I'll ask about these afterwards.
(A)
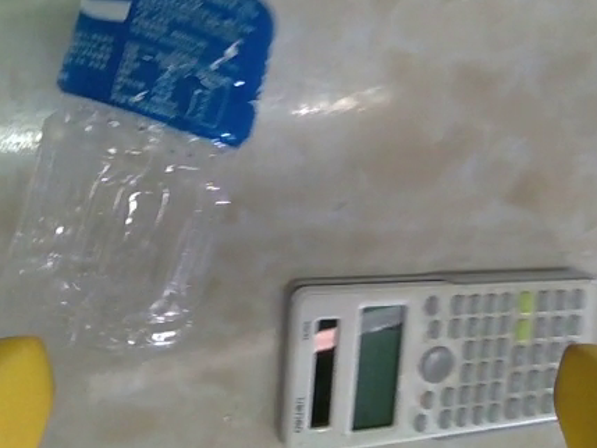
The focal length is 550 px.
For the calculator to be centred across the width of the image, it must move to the left.
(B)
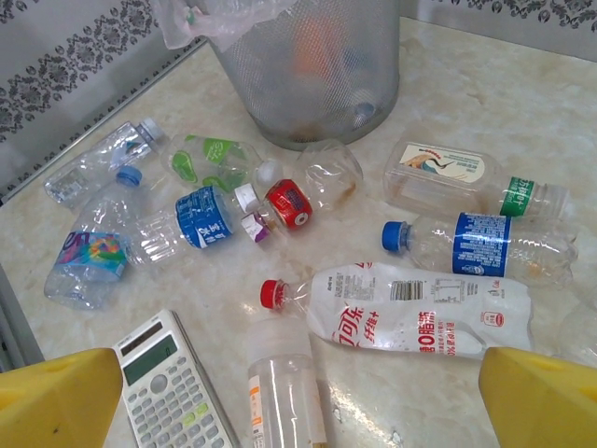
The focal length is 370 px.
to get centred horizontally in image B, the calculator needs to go right.
